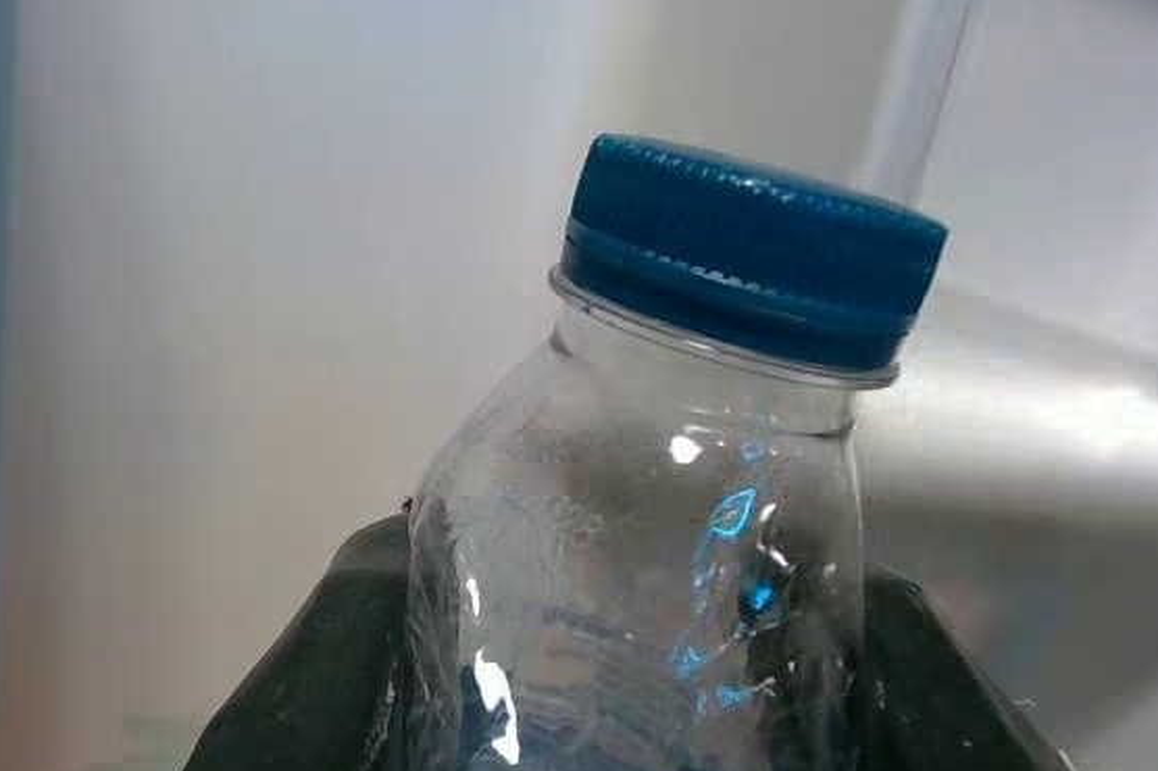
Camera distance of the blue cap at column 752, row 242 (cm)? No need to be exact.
Around 6 centimetres.
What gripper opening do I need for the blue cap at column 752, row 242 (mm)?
Around 14 millimetres, I'd say.
